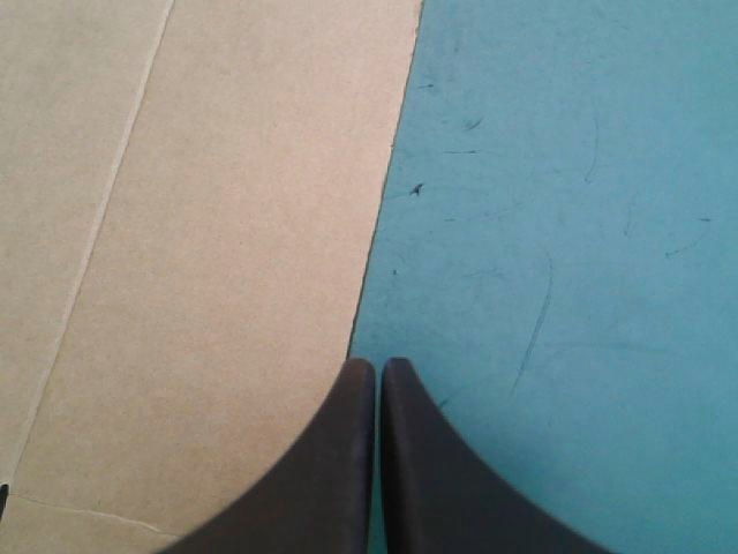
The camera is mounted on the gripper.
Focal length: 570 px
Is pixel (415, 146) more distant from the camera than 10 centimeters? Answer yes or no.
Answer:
Yes
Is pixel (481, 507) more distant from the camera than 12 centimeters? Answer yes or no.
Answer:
No
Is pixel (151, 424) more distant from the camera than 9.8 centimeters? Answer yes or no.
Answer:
Yes
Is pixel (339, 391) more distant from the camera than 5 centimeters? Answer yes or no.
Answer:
Yes
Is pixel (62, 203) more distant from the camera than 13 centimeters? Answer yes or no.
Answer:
Yes
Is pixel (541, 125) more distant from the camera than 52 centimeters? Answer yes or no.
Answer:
No
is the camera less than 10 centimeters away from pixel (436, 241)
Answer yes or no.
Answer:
No
